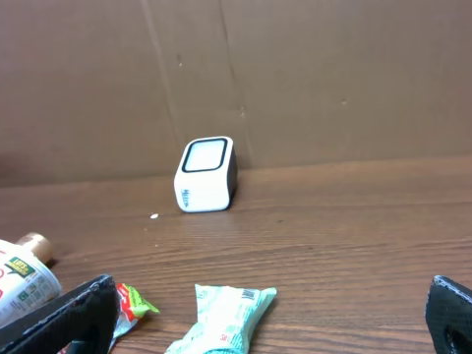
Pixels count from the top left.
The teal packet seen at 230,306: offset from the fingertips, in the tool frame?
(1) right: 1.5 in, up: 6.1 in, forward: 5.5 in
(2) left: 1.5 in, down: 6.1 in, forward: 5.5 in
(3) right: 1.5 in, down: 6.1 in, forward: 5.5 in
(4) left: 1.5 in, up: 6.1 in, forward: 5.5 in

(2)

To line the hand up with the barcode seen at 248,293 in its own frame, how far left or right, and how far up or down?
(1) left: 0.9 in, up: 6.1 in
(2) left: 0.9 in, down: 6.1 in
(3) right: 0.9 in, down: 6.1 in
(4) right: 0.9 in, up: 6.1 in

(2)

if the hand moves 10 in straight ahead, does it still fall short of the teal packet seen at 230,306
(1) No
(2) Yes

(1)

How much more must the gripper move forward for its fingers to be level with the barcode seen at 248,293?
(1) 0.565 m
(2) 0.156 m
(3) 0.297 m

(2)

